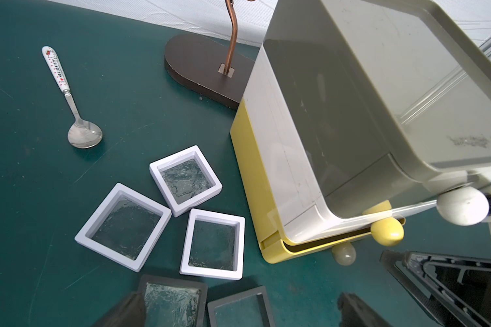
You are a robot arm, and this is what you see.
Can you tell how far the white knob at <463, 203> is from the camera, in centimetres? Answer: Roughly 16.1 cm from the viewpoint.
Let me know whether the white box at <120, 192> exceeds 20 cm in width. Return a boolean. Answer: False
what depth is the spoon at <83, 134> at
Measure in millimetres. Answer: Depth: 267 mm.
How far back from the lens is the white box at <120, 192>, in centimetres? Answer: Depth: 25.1 cm.
